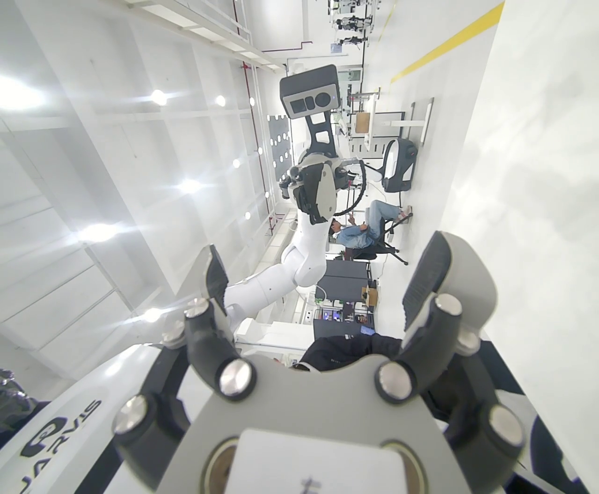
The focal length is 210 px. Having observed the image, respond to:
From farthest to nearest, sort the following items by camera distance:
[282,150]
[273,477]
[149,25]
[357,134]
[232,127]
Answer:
1. [282,150]
2. [232,127]
3. [149,25]
4. [357,134]
5. [273,477]

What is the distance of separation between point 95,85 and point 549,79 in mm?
4990

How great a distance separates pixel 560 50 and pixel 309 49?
7780 mm

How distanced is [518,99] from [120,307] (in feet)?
16.256

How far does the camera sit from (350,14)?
213.68 inches

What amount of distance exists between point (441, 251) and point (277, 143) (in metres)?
7.056

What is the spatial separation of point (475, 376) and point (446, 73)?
2.758 m

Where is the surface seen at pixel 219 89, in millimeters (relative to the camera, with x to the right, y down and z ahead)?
(-2389, -3455, 5075)

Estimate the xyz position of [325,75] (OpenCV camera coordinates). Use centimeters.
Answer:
(0.8, -16.9, 22.5)

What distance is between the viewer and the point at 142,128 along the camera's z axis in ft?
11.768

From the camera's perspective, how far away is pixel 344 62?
6.168 metres

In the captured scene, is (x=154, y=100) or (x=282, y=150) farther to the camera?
(x=282, y=150)

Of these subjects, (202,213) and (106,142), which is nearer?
(106,142)

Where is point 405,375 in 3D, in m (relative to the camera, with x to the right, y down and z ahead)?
(0.024, 0.039, 0.056)

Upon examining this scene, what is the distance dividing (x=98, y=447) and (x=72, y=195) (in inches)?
168.50

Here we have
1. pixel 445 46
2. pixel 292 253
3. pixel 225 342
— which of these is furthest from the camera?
pixel 445 46

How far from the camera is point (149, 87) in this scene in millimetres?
3746

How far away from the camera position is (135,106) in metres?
3.572

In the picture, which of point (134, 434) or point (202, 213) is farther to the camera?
point (202, 213)

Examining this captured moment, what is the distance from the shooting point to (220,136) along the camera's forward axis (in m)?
5.104

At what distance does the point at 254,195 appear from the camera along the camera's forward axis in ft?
20.841

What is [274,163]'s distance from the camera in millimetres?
6678

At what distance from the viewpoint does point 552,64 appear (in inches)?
9.53
